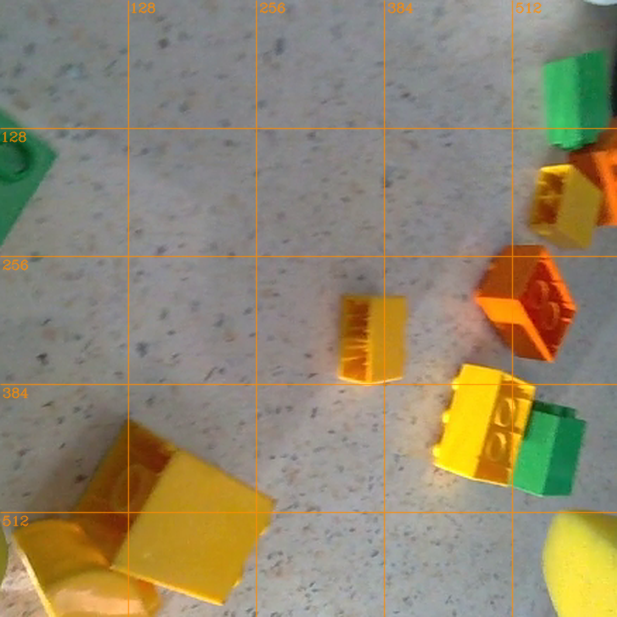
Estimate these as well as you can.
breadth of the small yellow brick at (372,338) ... 24 millimetres
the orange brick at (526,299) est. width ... 40 millimetres
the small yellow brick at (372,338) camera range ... 194 millimetres
